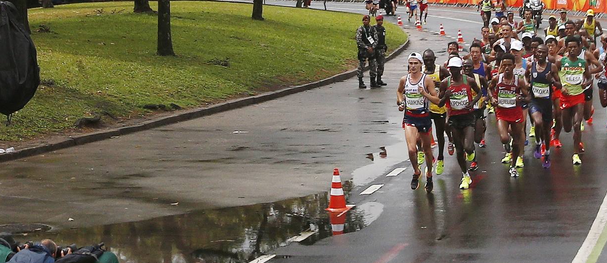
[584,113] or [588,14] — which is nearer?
[584,113]

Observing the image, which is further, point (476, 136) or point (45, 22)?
point (45, 22)

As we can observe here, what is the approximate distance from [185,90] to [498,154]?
10444mm

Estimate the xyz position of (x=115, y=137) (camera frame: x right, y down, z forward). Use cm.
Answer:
(-375, 12, 2239)

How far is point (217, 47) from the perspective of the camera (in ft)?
117

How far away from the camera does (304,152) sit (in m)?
20.2

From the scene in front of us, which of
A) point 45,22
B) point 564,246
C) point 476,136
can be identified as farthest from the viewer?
point 45,22

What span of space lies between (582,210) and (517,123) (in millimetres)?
3297

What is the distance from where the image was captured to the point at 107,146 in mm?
21213

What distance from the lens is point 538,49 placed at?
706 inches

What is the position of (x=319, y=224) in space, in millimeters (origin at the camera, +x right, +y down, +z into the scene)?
(203, 1156, 13953)

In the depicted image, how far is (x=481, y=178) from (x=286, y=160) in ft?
11.8

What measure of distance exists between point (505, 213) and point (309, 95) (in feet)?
53.5

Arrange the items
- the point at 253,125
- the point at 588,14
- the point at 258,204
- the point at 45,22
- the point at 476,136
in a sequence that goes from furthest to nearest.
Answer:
the point at 45,22 > the point at 588,14 > the point at 253,125 > the point at 476,136 > the point at 258,204

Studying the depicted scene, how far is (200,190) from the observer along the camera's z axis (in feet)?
53.5

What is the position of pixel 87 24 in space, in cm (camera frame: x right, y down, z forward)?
(-732, -364, 3803)

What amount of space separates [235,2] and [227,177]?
167ft

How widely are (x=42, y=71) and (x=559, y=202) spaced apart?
48.8 feet

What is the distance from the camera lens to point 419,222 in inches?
549

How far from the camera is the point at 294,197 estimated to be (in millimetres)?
15852

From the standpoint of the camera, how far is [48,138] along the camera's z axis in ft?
69.7

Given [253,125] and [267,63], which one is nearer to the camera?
[253,125]

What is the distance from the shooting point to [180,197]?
1570 centimetres
